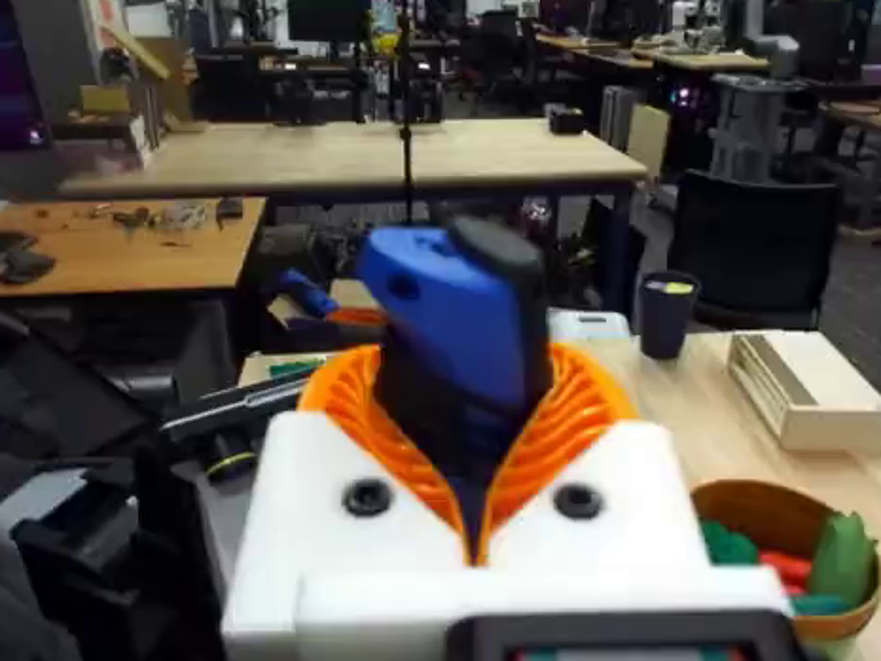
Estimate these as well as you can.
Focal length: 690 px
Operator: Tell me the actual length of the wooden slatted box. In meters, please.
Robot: 0.199 m
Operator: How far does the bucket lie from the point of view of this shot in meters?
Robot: 0.566 m
